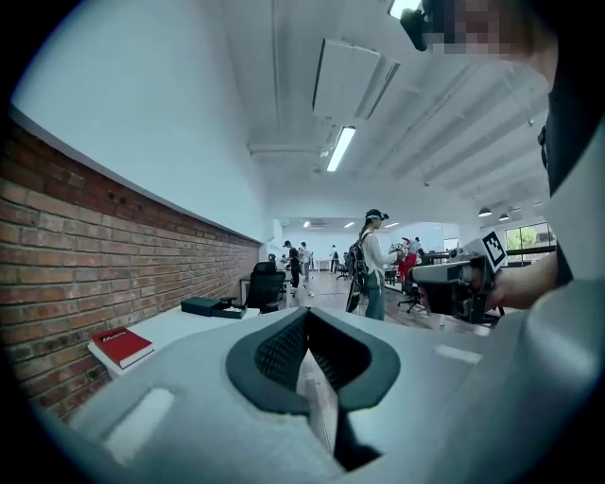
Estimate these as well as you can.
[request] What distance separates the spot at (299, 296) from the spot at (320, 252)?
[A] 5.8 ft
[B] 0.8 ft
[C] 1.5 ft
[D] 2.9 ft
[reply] [A]
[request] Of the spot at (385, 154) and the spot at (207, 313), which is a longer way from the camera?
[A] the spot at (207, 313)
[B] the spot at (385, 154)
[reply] [B]
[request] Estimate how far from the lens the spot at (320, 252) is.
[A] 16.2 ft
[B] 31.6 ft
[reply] [A]
